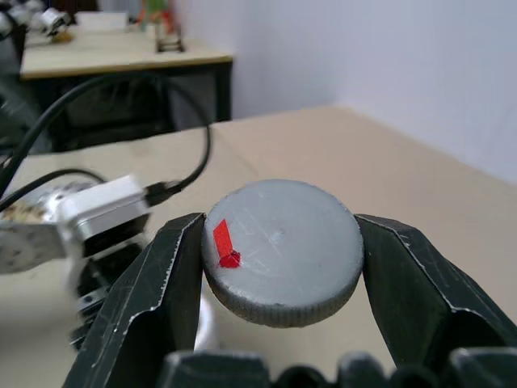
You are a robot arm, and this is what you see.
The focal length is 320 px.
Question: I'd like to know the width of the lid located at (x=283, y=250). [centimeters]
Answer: 4.5 cm

